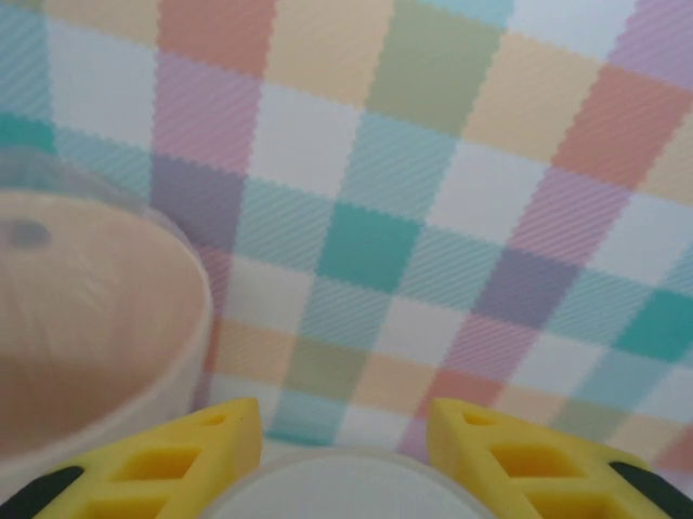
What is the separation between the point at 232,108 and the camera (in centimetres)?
36.5

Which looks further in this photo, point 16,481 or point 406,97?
point 406,97

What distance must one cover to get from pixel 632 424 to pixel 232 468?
2.135 ft

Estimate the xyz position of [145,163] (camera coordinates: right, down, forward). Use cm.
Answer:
(-18.0, -9.0, 39.2)

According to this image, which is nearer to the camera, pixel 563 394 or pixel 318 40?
pixel 318 40

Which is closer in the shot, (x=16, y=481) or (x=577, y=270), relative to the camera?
(x=16, y=481)

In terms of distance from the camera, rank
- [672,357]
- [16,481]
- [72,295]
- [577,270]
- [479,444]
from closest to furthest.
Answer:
[479,444]
[16,481]
[72,295]
[577,270]
[672,357]

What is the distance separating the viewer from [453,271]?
441 millimetres

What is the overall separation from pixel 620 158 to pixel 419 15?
0.220 metres

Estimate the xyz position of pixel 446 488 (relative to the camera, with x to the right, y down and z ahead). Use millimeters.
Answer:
(16, 34, 62)

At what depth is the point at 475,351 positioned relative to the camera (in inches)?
19.48

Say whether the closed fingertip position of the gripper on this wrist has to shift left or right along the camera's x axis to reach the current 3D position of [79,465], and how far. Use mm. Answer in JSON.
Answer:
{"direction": "left", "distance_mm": 40}

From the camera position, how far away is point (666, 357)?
491 millimetres

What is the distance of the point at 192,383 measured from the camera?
11.18 inches

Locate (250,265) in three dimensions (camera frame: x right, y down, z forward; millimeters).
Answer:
(-94, 5, 445)

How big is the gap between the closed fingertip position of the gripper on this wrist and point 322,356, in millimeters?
420

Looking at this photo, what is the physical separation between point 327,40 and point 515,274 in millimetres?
290

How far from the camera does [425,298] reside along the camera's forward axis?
45.9cm

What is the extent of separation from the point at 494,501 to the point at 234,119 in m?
0.367

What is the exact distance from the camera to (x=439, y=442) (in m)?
0.083

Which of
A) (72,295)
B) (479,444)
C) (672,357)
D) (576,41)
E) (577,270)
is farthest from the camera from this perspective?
(672,357)

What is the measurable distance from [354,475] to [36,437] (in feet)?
1.693

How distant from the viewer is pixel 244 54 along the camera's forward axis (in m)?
0.343

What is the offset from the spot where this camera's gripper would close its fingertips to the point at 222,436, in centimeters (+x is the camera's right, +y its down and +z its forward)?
(-2.1, -0.5, -2.1)

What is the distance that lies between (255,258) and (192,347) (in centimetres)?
18.9

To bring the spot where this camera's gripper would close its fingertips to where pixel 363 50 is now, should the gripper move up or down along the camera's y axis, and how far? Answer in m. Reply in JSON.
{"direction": "up", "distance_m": 0.204}

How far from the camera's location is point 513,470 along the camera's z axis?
72 millimetres
